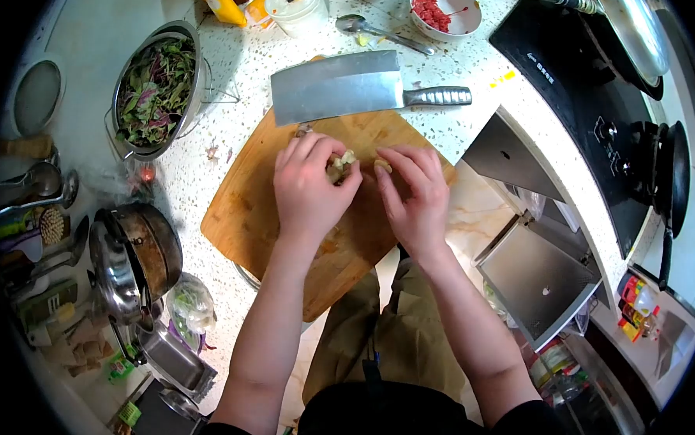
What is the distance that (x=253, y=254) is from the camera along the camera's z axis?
41.6cm

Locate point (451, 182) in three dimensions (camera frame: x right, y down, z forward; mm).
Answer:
(159, -53, 340)

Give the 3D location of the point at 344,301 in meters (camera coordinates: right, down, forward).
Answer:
(-0.010, 0.261, 0.715)

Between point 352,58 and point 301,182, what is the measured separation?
21.0 cm

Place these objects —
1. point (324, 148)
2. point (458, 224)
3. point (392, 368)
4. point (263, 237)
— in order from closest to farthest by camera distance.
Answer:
point (324, 148) < point (263, 237) < point (392, 368) < point (458, 224)

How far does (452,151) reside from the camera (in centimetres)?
34.3

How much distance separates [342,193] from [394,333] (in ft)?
1.358

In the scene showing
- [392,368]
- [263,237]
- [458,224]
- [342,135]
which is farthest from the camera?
[458,224]

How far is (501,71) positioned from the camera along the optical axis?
289mm

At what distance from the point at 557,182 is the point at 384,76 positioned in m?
0.402

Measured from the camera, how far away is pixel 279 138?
34.8cm

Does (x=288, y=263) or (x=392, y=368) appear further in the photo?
(x=392, y=368)

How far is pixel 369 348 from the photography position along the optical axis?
49.8 cm

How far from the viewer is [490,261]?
1.094 meters

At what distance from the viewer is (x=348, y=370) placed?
0.459 meters

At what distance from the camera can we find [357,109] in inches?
12.81

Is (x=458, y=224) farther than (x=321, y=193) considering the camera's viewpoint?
Yes

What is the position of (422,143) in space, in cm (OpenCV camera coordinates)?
(10.8, -10.6, 32.6)

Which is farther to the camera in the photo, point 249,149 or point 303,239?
point 249,149

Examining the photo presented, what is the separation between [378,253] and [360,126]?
19.8cm

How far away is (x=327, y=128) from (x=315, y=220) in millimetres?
149

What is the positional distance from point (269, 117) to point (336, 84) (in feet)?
0.386

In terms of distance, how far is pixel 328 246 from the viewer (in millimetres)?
398
